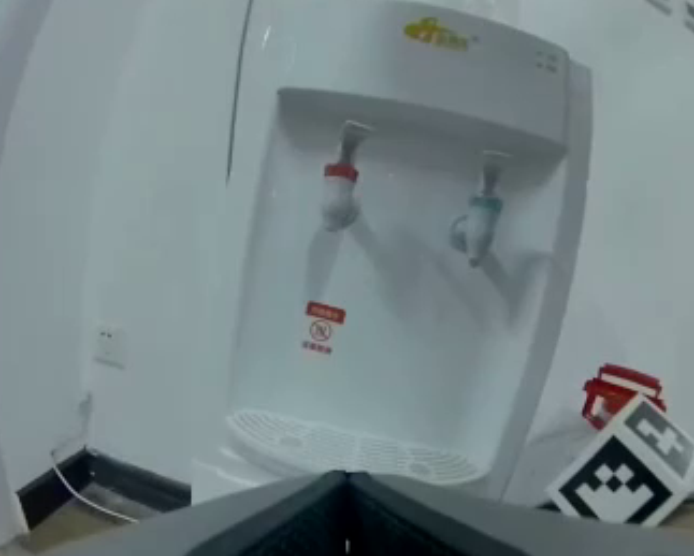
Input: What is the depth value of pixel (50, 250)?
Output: 457 millimetres.
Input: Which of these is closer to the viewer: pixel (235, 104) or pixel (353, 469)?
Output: Pixel (353, 469).
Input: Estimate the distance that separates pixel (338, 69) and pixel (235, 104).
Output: 368 millimetres.
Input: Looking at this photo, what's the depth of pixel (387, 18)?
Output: 241 millimetres.
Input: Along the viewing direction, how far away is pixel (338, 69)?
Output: 245 millimetres.
